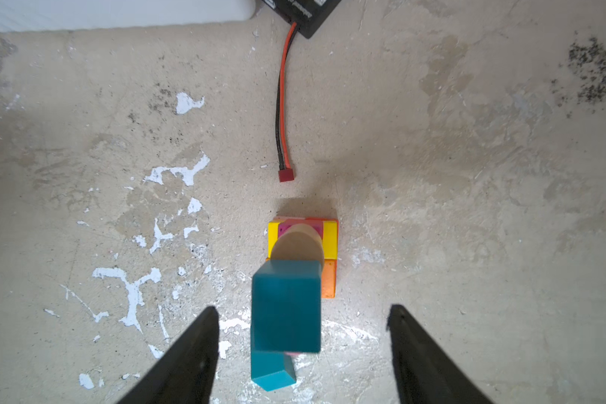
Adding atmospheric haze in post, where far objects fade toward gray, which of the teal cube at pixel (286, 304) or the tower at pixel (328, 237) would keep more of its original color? The teal cube.
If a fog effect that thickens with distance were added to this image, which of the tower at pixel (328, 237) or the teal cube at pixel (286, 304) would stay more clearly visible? The teal cube.
